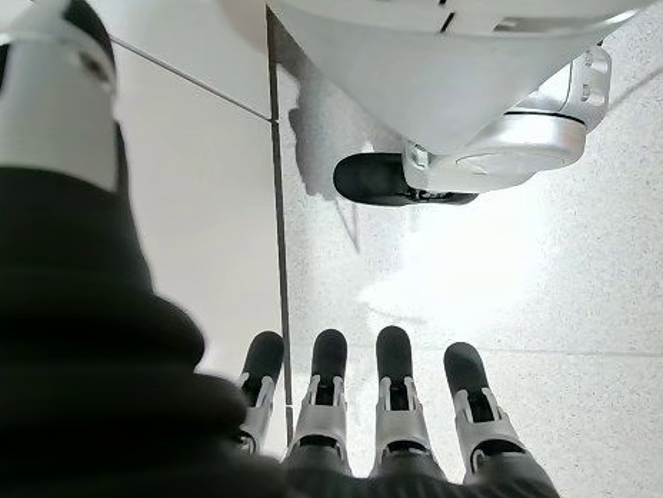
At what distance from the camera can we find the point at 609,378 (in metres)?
0.607

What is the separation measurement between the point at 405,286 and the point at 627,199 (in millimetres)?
306

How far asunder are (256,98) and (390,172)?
0.184 m

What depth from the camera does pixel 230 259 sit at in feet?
1.392

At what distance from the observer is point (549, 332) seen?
61.2cm

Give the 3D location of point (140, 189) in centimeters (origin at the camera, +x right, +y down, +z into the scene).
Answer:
(-11.5, -3.6, 27.9)

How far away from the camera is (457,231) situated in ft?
2.016

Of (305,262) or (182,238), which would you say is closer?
(182,238)

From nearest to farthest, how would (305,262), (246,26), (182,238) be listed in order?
(182,238) → (246,26) → (305,262)

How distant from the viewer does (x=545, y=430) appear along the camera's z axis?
0.628m

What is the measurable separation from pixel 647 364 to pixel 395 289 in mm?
346

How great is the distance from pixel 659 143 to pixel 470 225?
0.808 ft

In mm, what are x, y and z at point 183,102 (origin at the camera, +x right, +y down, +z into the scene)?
(-106, -106, 334)

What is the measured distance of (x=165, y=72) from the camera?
30.8 cm

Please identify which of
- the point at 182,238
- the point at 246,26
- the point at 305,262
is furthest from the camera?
the point at 305,262

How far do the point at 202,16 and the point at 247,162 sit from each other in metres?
0.139

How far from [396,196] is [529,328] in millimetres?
262

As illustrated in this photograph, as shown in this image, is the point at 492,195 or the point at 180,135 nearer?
the point at 180,135

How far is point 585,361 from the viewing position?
1.999ft

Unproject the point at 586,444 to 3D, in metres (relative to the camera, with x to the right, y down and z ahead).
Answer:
(0.354, 0.271, 0.621)

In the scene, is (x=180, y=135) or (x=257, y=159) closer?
(x=180, y=135)

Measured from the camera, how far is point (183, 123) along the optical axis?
33.2 centimetres

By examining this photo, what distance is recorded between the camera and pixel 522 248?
60.5 cm
